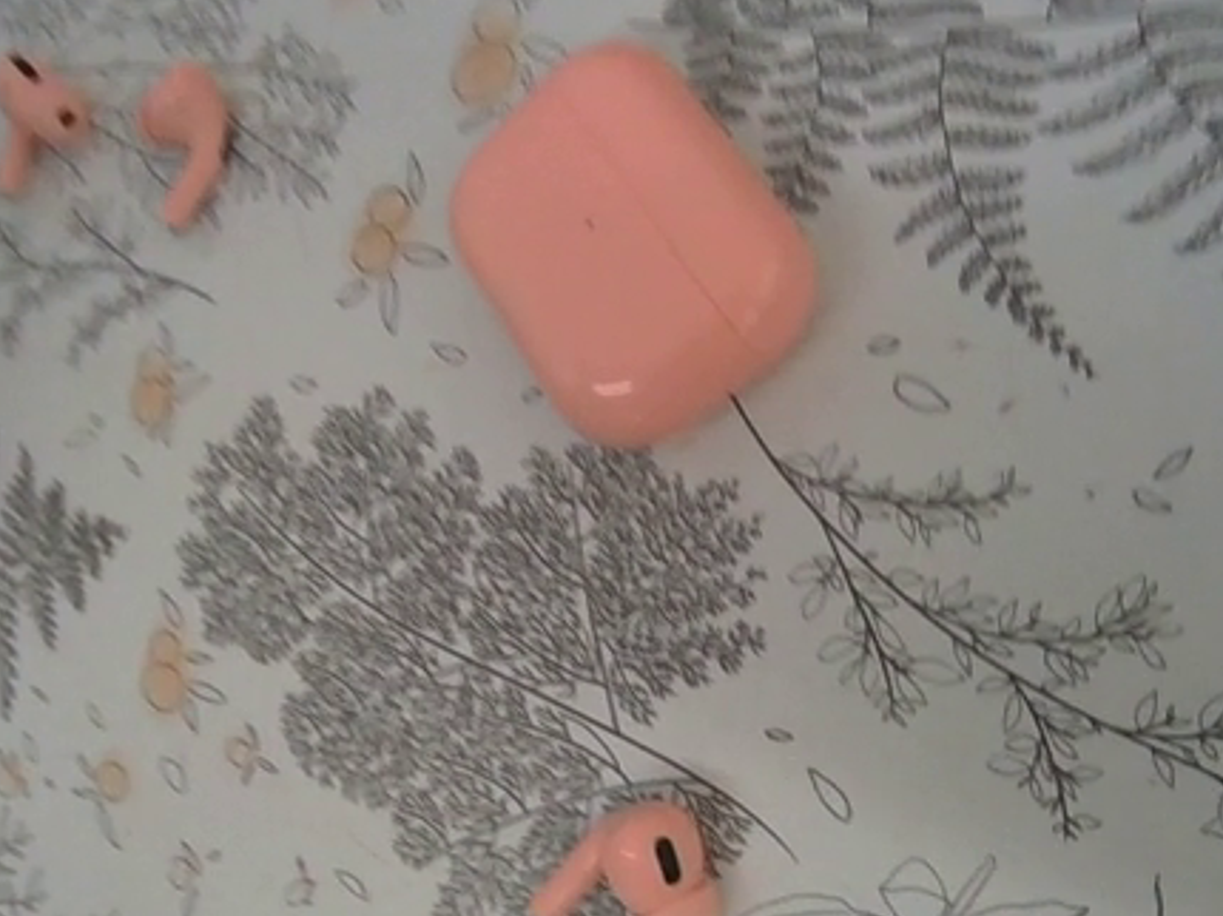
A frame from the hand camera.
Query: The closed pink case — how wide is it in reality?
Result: About 4.2 centimetres.
